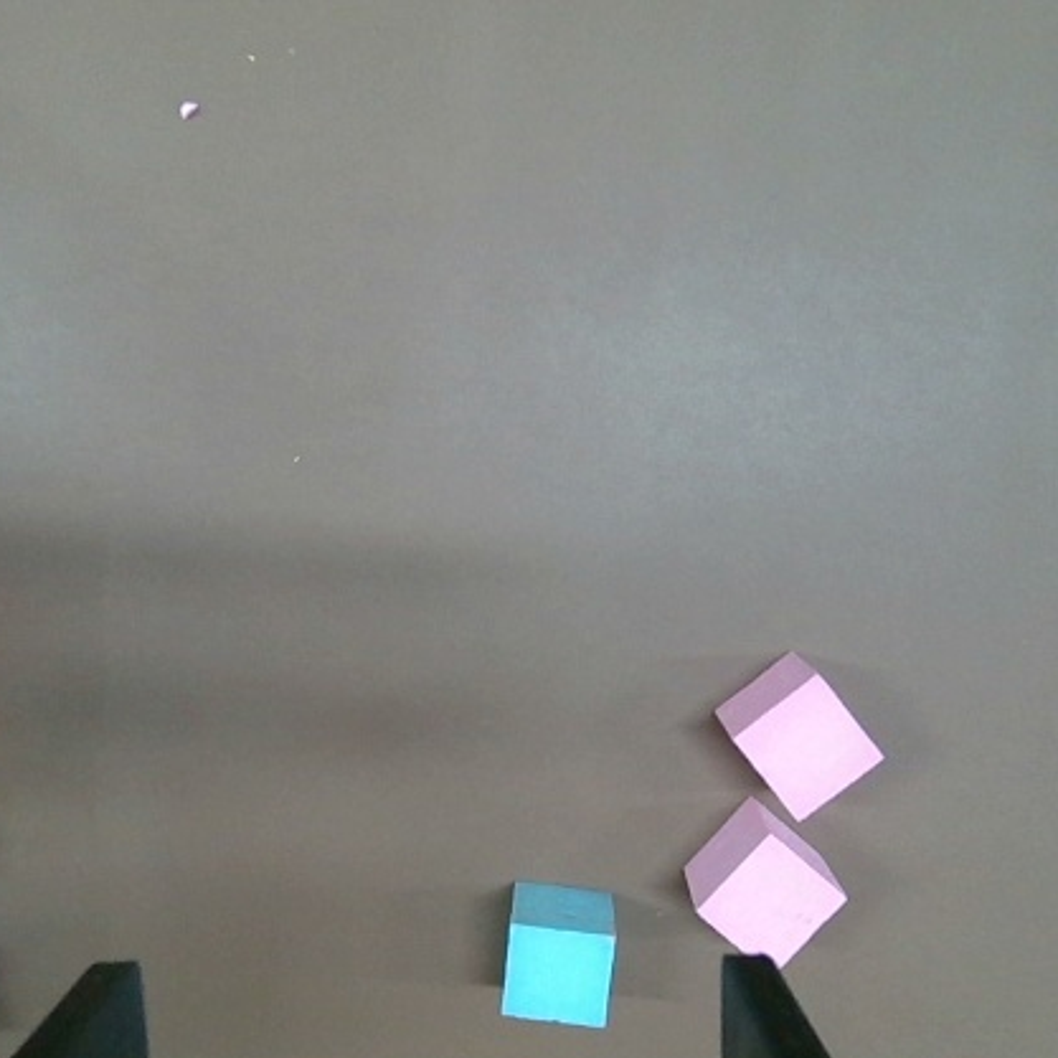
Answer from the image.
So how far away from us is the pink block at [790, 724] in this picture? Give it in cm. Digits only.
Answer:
53.3
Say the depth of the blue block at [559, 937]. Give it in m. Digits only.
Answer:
0.564
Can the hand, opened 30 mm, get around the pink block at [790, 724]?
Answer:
no
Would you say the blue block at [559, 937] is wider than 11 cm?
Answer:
no
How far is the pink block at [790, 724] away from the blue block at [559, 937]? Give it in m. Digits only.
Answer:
0.179
